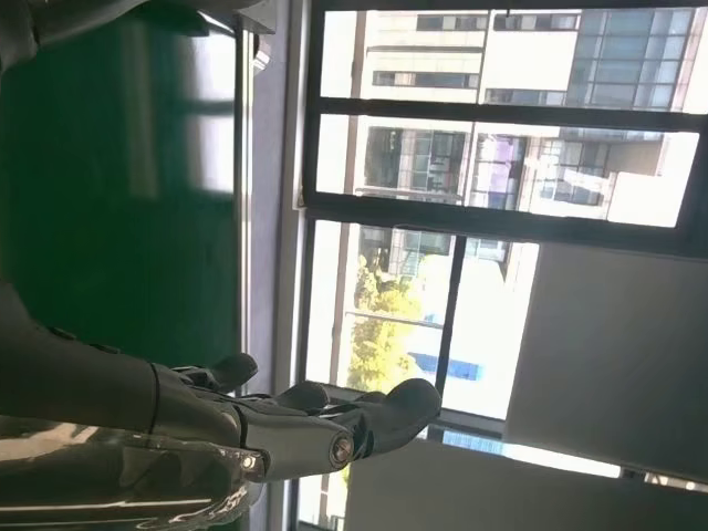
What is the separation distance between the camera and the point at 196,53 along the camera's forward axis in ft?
1.939

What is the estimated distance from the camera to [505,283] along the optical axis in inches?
106.26

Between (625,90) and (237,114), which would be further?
(625,90)

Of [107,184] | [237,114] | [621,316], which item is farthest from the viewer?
[621,316]

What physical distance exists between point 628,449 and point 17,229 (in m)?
2.662

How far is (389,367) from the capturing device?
2.951m

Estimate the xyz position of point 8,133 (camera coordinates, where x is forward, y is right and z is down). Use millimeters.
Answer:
(358, -278, -107)

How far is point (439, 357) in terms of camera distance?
2845mm

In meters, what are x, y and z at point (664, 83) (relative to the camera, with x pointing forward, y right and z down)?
(2.478, 1.511, -0.892)

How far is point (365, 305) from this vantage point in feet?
9.620

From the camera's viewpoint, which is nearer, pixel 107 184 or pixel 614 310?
pixel 107 184

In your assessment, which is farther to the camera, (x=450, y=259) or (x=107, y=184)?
(x=450, y=259)

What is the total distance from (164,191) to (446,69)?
2.426 meters

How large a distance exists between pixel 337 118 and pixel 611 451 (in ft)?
7.301

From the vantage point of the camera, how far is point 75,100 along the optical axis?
0.419 metres

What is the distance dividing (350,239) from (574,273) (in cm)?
120.9

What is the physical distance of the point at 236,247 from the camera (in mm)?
754

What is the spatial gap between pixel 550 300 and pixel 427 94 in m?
1.280

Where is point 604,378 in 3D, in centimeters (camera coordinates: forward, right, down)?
(233.5, 116.9, 53.4)

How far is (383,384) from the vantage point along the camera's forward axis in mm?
2976

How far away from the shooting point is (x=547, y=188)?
103.85 inches

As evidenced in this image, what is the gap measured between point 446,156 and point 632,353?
52.57 inches

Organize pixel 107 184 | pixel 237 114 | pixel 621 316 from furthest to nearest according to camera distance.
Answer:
1. pixel 621 316
2. pixel 237 114
3. pixel 107 184
